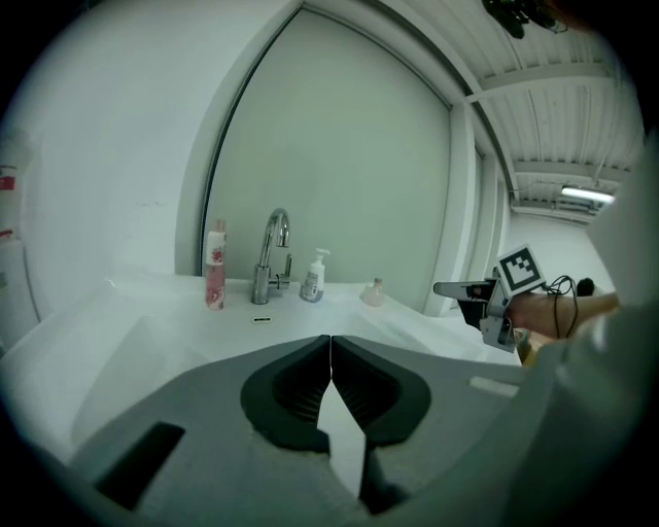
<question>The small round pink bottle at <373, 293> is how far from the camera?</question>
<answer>~59 cm</answer>
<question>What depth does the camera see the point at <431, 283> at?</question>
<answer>~113 cm</answer>
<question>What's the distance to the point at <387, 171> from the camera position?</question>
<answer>~74 cm</answer>
